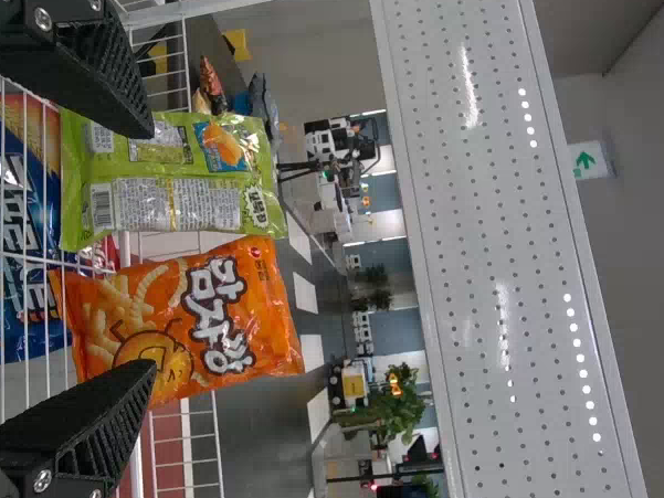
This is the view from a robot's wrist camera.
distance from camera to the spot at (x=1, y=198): 16.2in
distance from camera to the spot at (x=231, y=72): 69.4in
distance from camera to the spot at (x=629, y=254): 96.7in
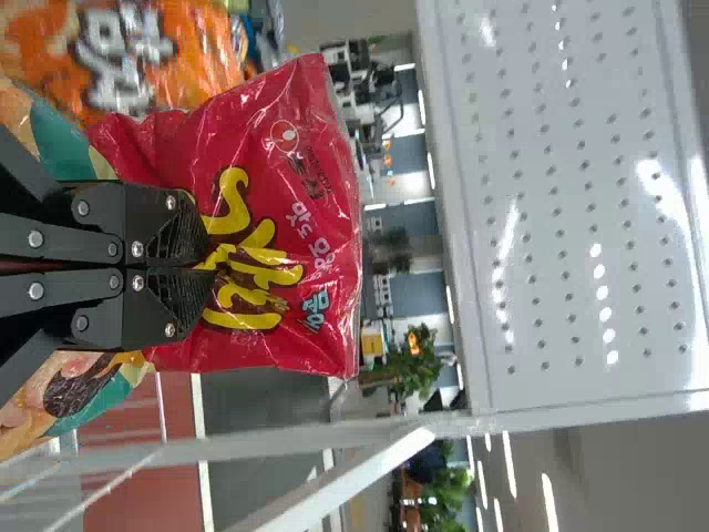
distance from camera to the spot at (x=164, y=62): 12.1in
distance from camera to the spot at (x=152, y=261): 5.5in
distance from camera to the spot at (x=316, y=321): 7.7in
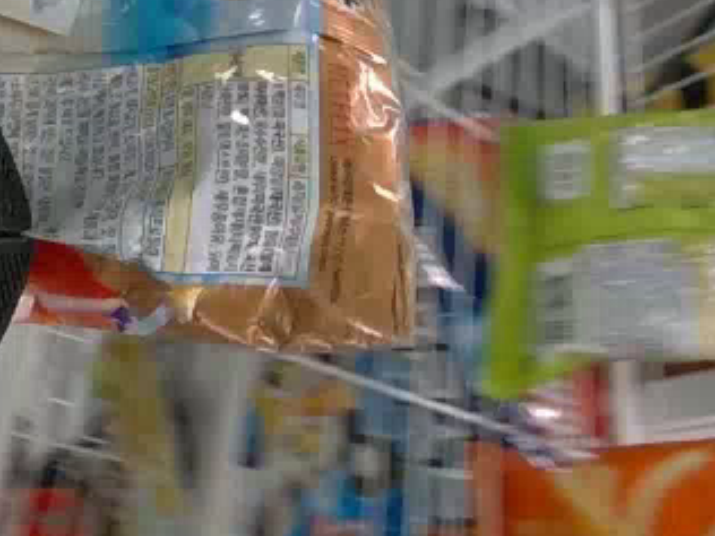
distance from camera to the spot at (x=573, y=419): 18.8in
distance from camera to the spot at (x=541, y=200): 17.4in
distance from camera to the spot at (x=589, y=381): 18.8in
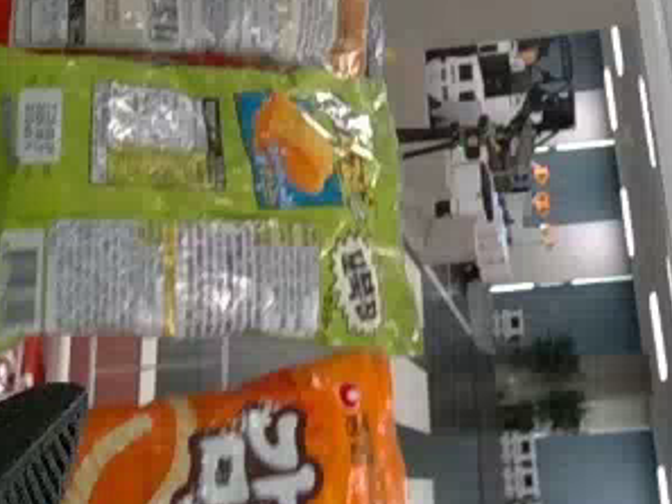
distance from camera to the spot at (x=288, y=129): 18.6in
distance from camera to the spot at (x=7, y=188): 16.5in
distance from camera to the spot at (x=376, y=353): 18.5in
